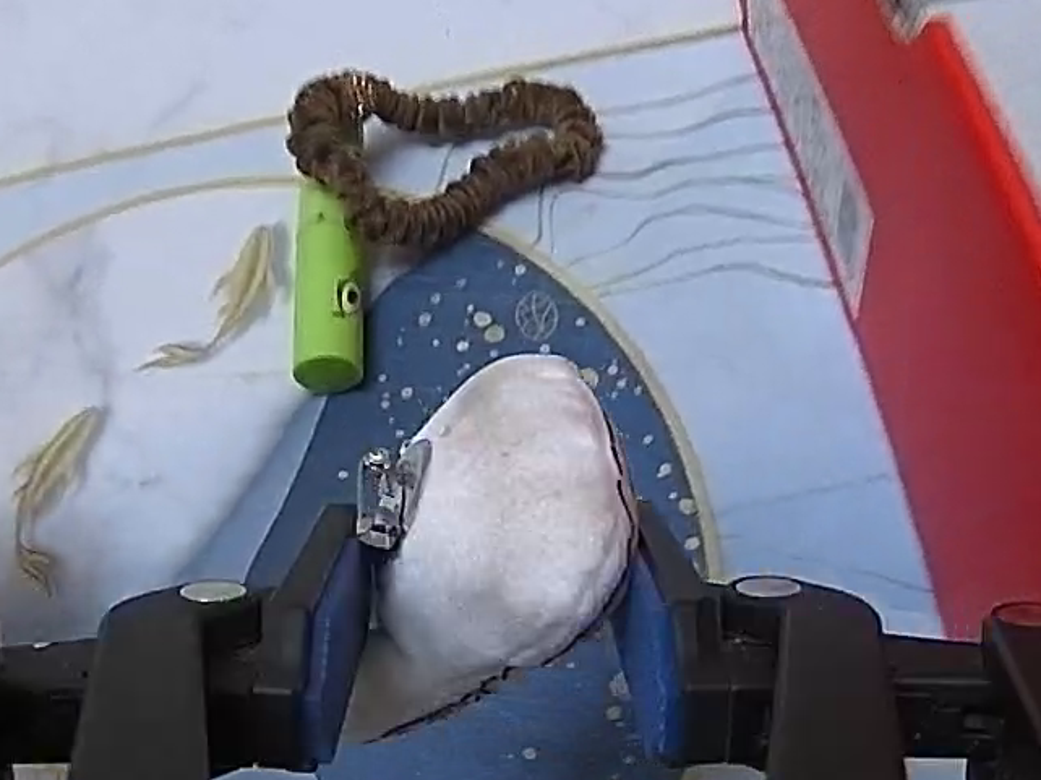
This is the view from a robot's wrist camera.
- Of the white tooth-shaped toy located at [521, 527] and the brown scrunchie located at [566, 140], which one is farther from the camera? Return JSON.
- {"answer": "brown scrunchie"}
- What is the true length of the brown scrunchie located at [566, 140], not its size in pixels? In centimetres, please. Return JSON.
- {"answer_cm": 7.8}
